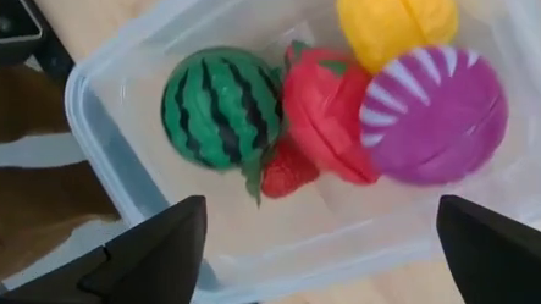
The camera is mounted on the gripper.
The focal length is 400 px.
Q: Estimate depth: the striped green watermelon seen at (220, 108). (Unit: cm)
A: Approx. 17.9 centimeters
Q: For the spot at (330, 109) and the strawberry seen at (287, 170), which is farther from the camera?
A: The strawberry seen at (287, 170)
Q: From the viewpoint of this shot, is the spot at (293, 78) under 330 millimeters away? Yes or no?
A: Yes
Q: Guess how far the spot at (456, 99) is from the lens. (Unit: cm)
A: Approx. 13.0 centimeters
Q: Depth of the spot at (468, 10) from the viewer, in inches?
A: Approx. 7.2 inches
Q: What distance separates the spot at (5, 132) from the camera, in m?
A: Approx. 0.764 meters
